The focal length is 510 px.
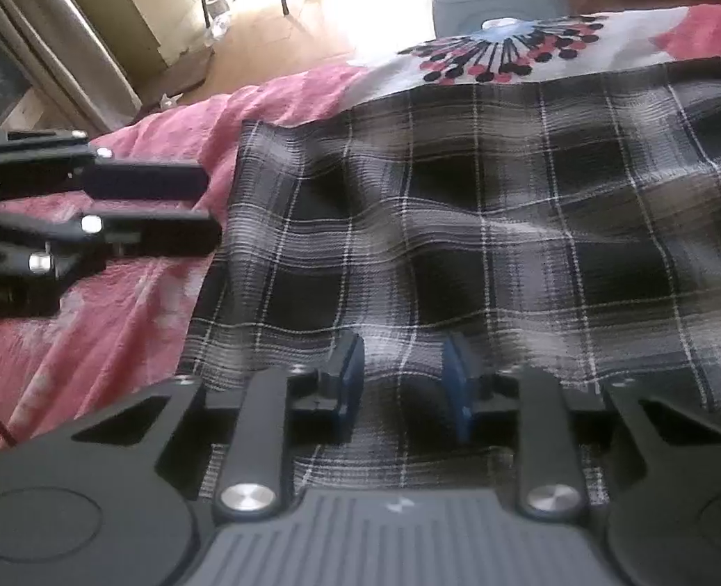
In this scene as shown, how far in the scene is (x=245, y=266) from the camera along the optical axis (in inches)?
9.24

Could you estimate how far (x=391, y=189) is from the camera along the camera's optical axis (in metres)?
0.227

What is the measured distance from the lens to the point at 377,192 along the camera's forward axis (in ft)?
0.751

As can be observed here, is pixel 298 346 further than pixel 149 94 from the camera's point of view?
No

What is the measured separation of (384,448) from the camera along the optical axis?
16.7 cm

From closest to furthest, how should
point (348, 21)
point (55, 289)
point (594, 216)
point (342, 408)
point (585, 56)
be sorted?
point (342, 408), point (55, 289), point (594, 216), point (585, 56), point (348, 21)

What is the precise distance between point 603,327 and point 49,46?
166.8 centimetres

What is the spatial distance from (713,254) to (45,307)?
22.1cm

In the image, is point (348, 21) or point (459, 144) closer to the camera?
point (459, 144)

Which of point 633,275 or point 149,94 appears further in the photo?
point 149,94

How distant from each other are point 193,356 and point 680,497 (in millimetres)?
211

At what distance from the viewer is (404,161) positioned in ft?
0.767

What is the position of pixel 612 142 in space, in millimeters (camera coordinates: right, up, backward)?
(109, 63, -199)

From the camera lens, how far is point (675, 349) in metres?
0.146

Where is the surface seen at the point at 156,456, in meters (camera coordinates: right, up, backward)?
(-0.028, -0.023, -0.066)

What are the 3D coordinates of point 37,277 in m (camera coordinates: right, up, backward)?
(-0.094, 0.002, -0.130)

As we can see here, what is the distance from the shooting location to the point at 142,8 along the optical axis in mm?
1548

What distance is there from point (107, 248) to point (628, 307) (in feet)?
0.570

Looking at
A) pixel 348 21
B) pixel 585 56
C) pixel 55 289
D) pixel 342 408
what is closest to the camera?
pixel 342 408

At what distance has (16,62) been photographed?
1.196 m

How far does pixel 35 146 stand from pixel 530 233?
0.221 metres

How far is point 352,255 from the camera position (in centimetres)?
22.5

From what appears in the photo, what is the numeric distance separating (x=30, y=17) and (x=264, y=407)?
165.6 cm
